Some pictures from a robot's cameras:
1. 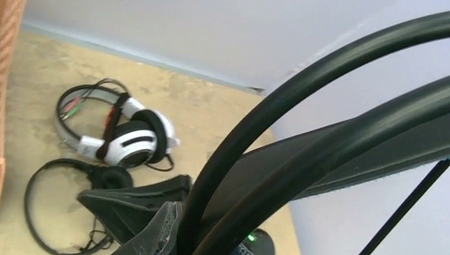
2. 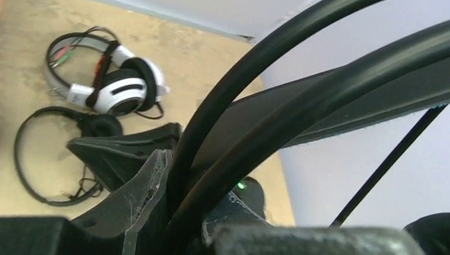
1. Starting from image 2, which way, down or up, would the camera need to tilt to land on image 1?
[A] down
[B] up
B
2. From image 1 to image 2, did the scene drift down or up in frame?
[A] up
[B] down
A
